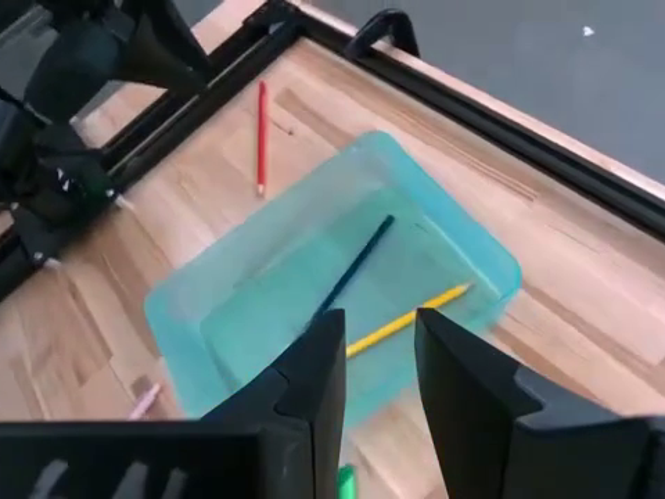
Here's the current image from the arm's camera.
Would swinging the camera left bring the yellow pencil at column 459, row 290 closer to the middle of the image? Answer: no
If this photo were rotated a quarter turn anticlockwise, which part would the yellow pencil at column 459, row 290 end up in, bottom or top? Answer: top
